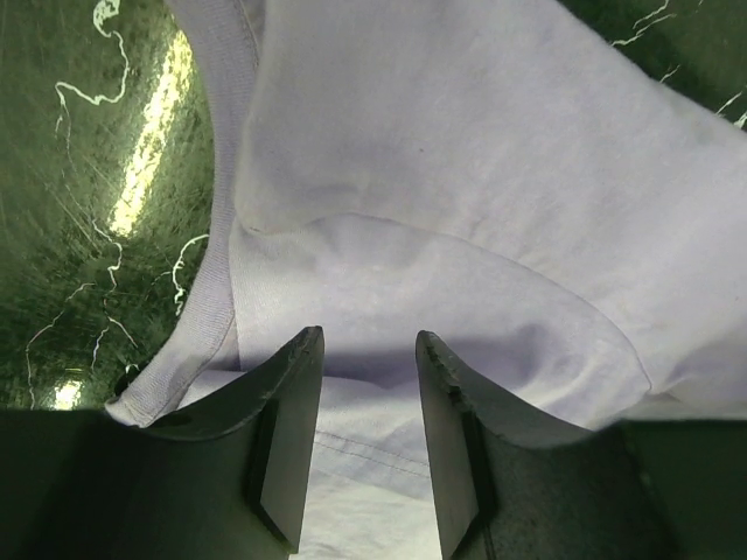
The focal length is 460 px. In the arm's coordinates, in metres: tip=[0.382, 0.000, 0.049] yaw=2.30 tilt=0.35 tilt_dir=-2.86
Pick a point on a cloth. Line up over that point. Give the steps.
Cloth: pixel (462, 172)
Where the gripper would land: (356, 285)
Gap right in the picture ≈ 0.038 m
Gap up in the picture ≈ 0.044 m
Picture right, in the arm's axes = (cos(yaw), sin(yaw)) = (cos(2.30), sin(2.30)) = (-0.666, 0.746)
Picture up, in the arm's axes = (-sin(yaw), cos(yaw)) = (-0.746, -0.666)
Move = gap right × picture right + gap up × picture up = 0.038 × (-0.666, 0.746) + 0.044 × (-0.746, -0.666) = (-0.058, -0.001) m
Goal = tip + move = (0.382, 0.000) + (-0.058, -0.001) = (0.324, -0.001) m
Distance to move = √((-0.058)² + (-0.001)²) = 0.058 m
Already lined up (within 0.02 m)? 0.058 ≥ 0.02, so no
